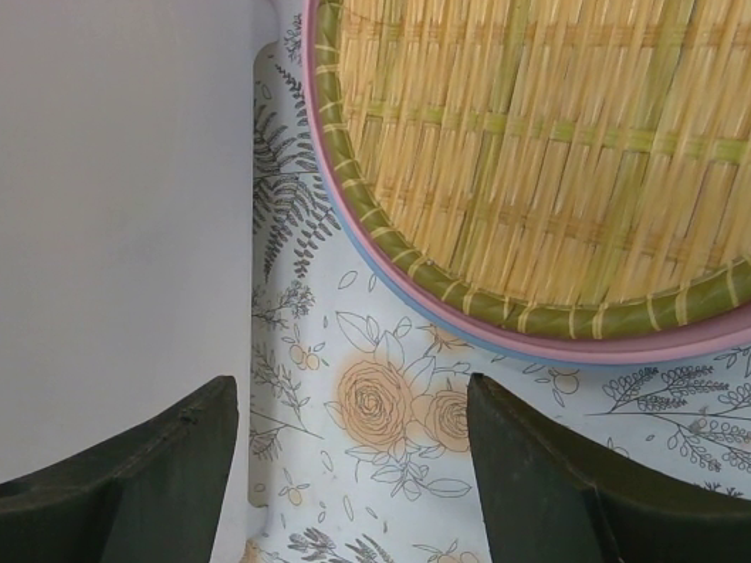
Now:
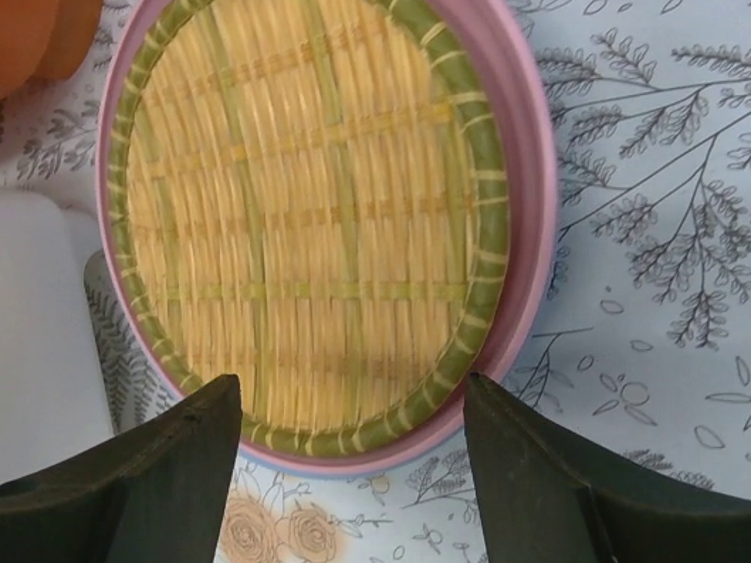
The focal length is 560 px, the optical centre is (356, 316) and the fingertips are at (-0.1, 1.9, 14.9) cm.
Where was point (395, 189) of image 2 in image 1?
out of view
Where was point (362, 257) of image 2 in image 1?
[675, 98]
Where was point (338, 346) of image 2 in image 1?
[594, 209]
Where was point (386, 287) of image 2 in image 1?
[701, 143]
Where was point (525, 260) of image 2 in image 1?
out of view
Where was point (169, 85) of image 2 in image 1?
out of view
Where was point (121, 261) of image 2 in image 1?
[320, 53]
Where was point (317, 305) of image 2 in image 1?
[577, 153]
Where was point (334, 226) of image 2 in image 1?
[642, 51]
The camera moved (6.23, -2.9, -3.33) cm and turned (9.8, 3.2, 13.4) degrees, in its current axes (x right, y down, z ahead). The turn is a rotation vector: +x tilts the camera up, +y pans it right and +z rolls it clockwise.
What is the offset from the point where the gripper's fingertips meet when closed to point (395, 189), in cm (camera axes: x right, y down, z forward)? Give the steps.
Same point in image 1: out of view, so can't triangulate
Depth by eye ~ 18.1 cm
Right of the camera = (x - centre x) * depth / focal length = (395 - 356) * 18.1 / 560 = 1.3 cm
Down from the camera = (y - centre y) * depth / focal length = (189 - 316) * 18.1 / 560 = -4.1 cm
From the fingertips = (right, down, depth) - fingertips = (1.3, -4.1, 18.1) - (-0.1, 1.9, 14.9) = (1.4, -6.0, 3.2) cm
Between the fingers? no
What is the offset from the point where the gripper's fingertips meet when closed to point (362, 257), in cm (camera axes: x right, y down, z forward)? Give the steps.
Same point in image 1: (675, 98)
Lens distortion: small
Without the rotation = (675, 98) rotated by (-9.8, -3.2, -13.4) degrees = (575, 148)
Shift in x = 575 - 362 = 213 px
Pixels from centre = 575 - 356 = 219 px
Depth = (focal length * move right - pixels from centre * move ahead) / shift = (560 * 6.23 - 219 * (-3.33)) / 213 = (3488.8 - (-729.27)) / 213 = 4218.07 / 213 = 19.8 cm
Right of the camera = (x - centre x) * depth / focal length = (362 - 356) * 19.8 / 560 = 0.2 cm
Down from the camera = (y - centre y) * depth / focal length = (257 - 316) * 19.8 / 560 = -2.1 cm
From the fingertips = (right, down, depth) - fingertips = (0.2, -2.1, 19.8) - (-0.1, 1.9, 14.9) = (0.3, -4.0, 4.9) cm
Between the fingers? no
